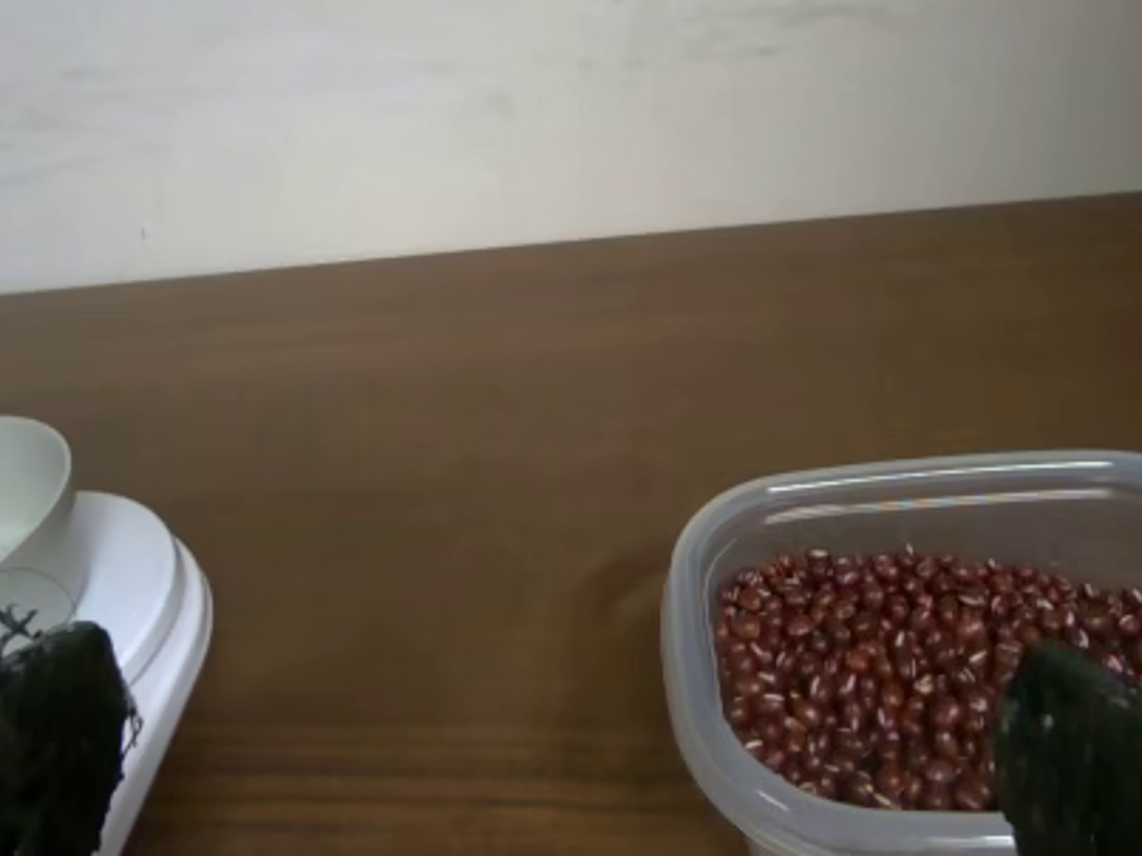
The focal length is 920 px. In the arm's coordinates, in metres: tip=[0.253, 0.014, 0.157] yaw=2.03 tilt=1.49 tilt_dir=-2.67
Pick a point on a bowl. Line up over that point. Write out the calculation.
Bowl: pixel (1123, 517)
Spot straight below the gripper: below the image
Gap right in the image: about 0.142 m
Gap up in the image: about 0.136 m
Image right, in the arm's axes = (cos(yaw), sin(yaw)) = (cos(2.03), sin(2.03)) = (-0.443, 0.896)
Image up, in the arm's axes = (-sin(yaw), cos(yaw)) = (-0.896, -0.443)
Move = gap right * image right + gap up * image up = 0.142 * (-0.443, 0.896) + 0.136 * (-0.896, -0.443) = (-0.185, 0.067) m
Target = tip + move = (0.253, 0.014) + (-0.185, 0.067) = (0.068, 0.081) m
Length of the move = sqrt((-0.185)^2 + 0.067^2) = 0.197 m
Lined up before the move (within 0.02 m)? 0.197 >= 0.02, so no
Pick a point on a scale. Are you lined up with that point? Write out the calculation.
Scale: pixel (145, 599)
Spot straight below the gripper: below the image
Gap right in the image: about -0.163 m
Gap up in the image: about 0.163 m
Image right, in the arm's axes = (cos(yaw), sin(yaw)) = (cos(2.03), sin(2.03)) = (-0.443, 0.896)
Image up, in the arm's axes = (-sin(yaw), cos(yaw)) = (-0.896, -0.443)
Move = gap right * image right + gap up * image up = -0.163 * (-0.443, 0.896) + 0.163 * (-0.896, -0.443) = (-0.074, -0.218) m
Target = tip + move = (0.253, 0.014) + (-0.074, -0.218) = (0.179, -0.204) m
Length of the move = sqrt((-0.074)^2 + (-0.218)^2) = 0.230 m
Lined up (within 0.02 m)? 0.230 >= 0.02, so no
